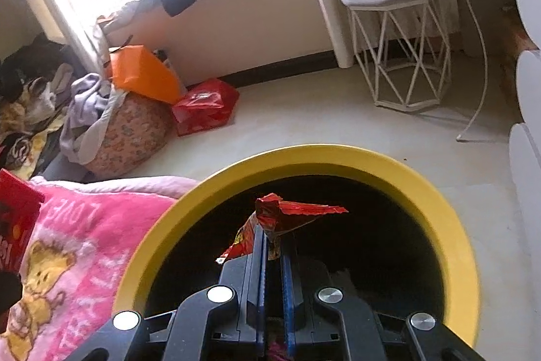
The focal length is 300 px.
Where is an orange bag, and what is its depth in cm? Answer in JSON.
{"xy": [138, 73], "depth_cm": 138.1}
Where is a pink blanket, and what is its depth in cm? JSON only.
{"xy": [86, 236], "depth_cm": 34.9}
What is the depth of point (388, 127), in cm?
100.7
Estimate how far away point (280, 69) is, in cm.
152.9
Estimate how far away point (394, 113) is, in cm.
103.8
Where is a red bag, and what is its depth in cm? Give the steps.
Pixel: (206, 106)
Opposite edges: (172, 113), (238, 97)
Apparent size = sqrt((238 - 172)**2 + (113 - 97)**2) = 68 px
Physical size ~ 36.2 cm
Distance = focal length * physical size / apparent size = 300 * 36.2 / 68 = 159.7 cm
